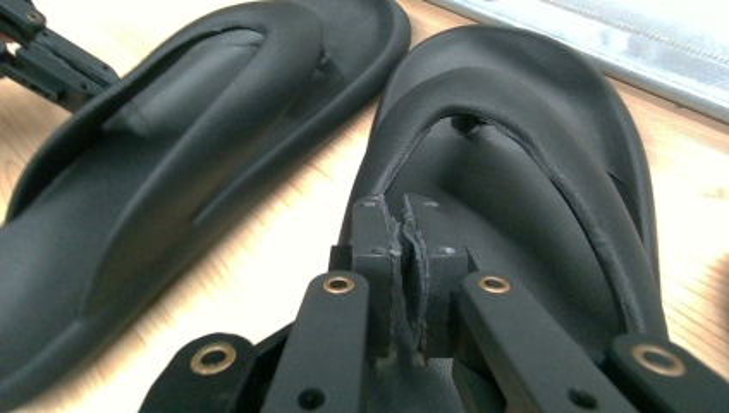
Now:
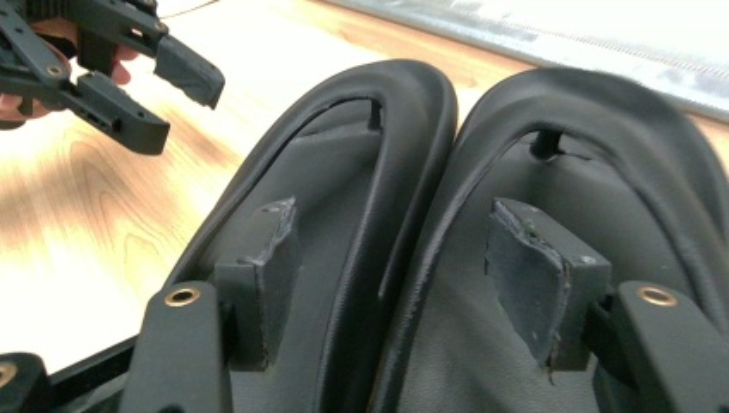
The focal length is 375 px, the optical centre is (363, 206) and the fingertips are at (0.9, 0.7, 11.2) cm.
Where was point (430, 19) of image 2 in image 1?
out of view
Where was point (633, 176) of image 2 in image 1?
[547, 165]
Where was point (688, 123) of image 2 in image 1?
[607, 94]
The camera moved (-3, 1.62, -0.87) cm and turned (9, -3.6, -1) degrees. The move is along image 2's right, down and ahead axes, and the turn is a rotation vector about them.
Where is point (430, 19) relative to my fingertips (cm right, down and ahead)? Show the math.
Match in image 1: out of view, so can't triangulate
Estimated depth: about 28.6 cm
Right of the camera = (x - centre x) * depth / focal length = (430 - 363) * 28.6 / 375 = 5.1 cm
Down from the camera = (y - centre y) * depth / focal length = (19 - 206) * 28.6 / 375 = -14.3 cm
Offset = (right, down, depth) - fingertips = (5.1, -14.3, 28.6) - (0.9, 0.7, 11.2) = (4.2, -15.0, 17.4) cm
Would closing now pinch that exact spot? no
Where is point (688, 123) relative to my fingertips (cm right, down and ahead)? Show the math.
Match in image 1: (607, 94)
Lens distortion: small
With the camera's turn undone = (607, 94) rotated by (-9, 3.6, 1) degrees = (634, 157)
Shift in x = 634 - 688 = -54 px
Pixels from centre = 634 - 363 = 271 px
Depth = (focal length * move right - pixels from centre * move ahead) / shift = (375 * (-3) - 271 * (-0.87)) / (-54) = (-1125 - (-235.77)) / (-54) = -889.23 / (-54) = 16.5 cm
Right of the camera: about 14.5 cm
Down from the camera: about -3.7 cm
Offset = (right, down, depth) - fingertips = (14.5, -3.7, 16.5) - (0.9, 0.7, 11.2) = (13.6, -4.4, 5.3) cm
Would closing now pinch that exact spot? no
